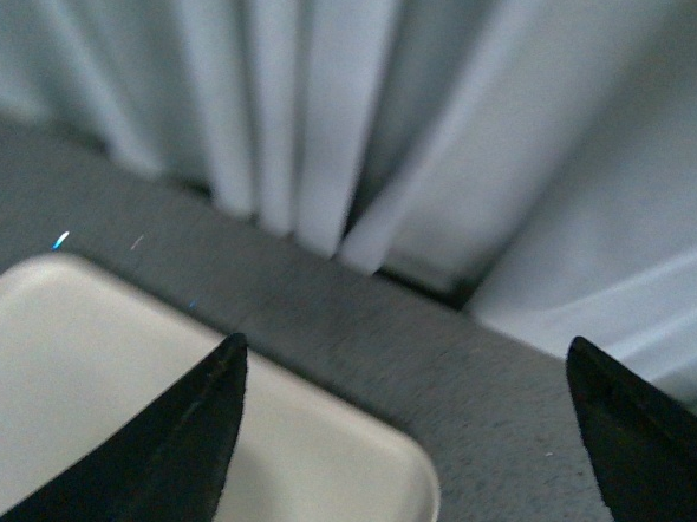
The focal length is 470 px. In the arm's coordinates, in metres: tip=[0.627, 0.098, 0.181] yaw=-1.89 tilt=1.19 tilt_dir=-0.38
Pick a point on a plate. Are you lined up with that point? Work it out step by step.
Plate: pixel (346, 464)
Spot straight below the gripper: (323, 504)
Gap right in the picture ≈ 0.011 m
Gap up in the picture ≈ 0.021 m
Picture right, in the arm's axes = (cos(yaw), sin(yaw)) = (cos(-1.89), sin(-1.89)) = (-0.314, -0.949)
Picture up, in the arm's axes = (-sin(yaw), cos(yaw)) = (0.949, -0.314)
Move = gap right · picture right + gap up · picture up = 0.011 · (-0.314, -0.949) + 0.021 · (0.949, -0.314) = (0.016, -0.017) m
Target = tip + move = (0.627, 0.098) + (0.016, -0.017) = (0.643, 0.081) m
Length of the move = √(0.016² + (-0.017)²) = 0.023 m
Lined up (within 0.02 m)? 0.023 ≥ 0.02, so no
